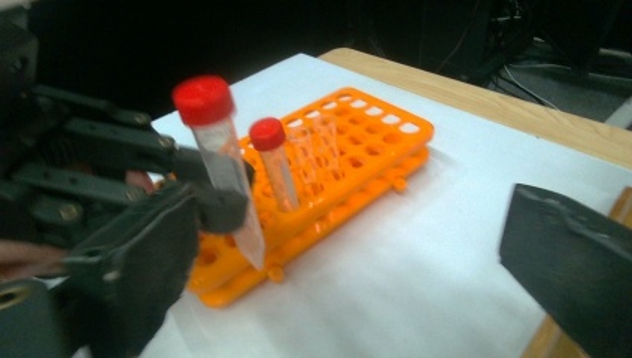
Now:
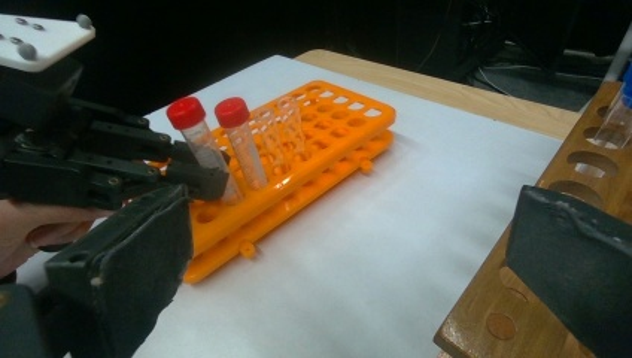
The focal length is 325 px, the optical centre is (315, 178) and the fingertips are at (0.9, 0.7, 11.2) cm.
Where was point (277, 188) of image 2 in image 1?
[309, 210]
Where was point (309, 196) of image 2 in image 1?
[340, 216]
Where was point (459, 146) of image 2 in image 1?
[500, 166]
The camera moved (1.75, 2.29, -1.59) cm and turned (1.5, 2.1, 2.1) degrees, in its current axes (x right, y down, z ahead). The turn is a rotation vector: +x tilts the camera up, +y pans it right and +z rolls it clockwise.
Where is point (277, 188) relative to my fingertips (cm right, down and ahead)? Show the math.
Same point in image 1: (309, 210)
Lens distortion: small
With the camera's turn undone = (309, 210) rotated by (-1.5, -2.1, -2.1) degrees = (298, 219)
Disparity in y = 219 - 188 = 31 px
Pixels from centre = 219 - 178 = 41 px
Depth = (focal length · move down - pixels from centre · move ahead) / disparity = (325 · 2.29 - 41 · (-1.59)) / 31 = (744.25 - (-65.19)) / 31 = 809.44 / 31 = 26.1 cm
Right of the camera = (x - centre x) · depth / focal length = (277 - 315) · 26.1 / 325 = -3.1 cm
Down from the camera = (y - centre y) · depth / focal length = (188 - 178) · 26.1 / 325 = 0.8 cm
From the fingertips = (right, down, depth) - fingertips = (-3.1, 0.8, 26.1) - (0.9, 0.7, 11.2) = (-4.0, 0.1, 14.9) cm
Is that point where the fingertips would close? no
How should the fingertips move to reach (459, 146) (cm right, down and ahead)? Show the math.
Same point in image 1: (500, 166)
Lens distortion: small
With the camera's turn undone = (500, 166) rotated by (-1.5, -2.1, -2.1) degrees = (484, 168)
Disparity in x = 484 - 459 = 25 px
Pixels from centre = 484 - 315 = 169 px
Depth = (focal length · move right - pixels from centre · move ahead) / disparity = (325 · 1.75 - 169 · (-1.59)) / 25 = (568.75 - (-268.71)) / 25 = 837.46 / 25 = 33.5 cm
Right of the camera ≈ 15.0 cm
Down from the camera ≈ -3.3 cm
From the fingertips = (right, down, depth) - fingertips = (15.0, -3.3, 33.5) - (0.9, 0.7, 11.2) = (14.1, -4.0, 22.3) cm
Is that point where the fingertips would close? no
